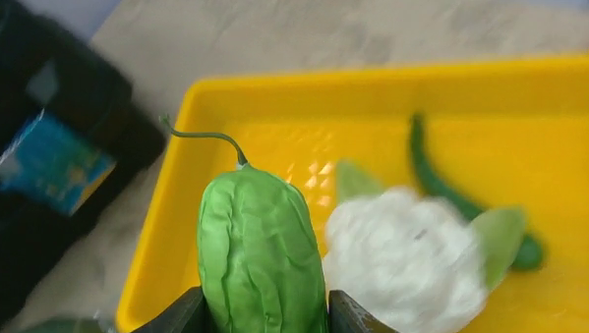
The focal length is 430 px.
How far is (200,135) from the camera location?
423mm

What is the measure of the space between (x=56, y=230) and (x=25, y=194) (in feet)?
0.265

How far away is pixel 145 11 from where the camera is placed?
0.623 metres

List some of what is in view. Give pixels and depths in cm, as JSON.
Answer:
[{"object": "thin dark green pod", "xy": [433, 182], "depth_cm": 34.9}, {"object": "green cucumber", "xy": [256, 230], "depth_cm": 12.6}, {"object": "white cauliflower", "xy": [403, 265], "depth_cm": 26.4}]

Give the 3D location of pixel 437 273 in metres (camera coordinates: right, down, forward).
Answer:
(0.087, 0.066, 0.260)

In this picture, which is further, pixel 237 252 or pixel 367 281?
pixel 367 281

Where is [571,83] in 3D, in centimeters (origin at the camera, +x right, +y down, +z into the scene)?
(20.9, -6.2, 33.3)

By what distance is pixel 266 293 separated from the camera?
122 mm

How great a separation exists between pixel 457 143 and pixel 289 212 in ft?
0.935

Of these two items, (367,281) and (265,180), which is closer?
(265,180)

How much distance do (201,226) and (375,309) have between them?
0.575 feet

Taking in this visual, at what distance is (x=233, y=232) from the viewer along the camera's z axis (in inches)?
4.96

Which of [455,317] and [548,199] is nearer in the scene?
[455,317]

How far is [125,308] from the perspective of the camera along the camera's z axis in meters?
0.338

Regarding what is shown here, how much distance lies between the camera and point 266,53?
50.4 cm

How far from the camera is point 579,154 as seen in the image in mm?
340

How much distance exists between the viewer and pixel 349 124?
41.9 centimetres

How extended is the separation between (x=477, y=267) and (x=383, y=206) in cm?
6.8
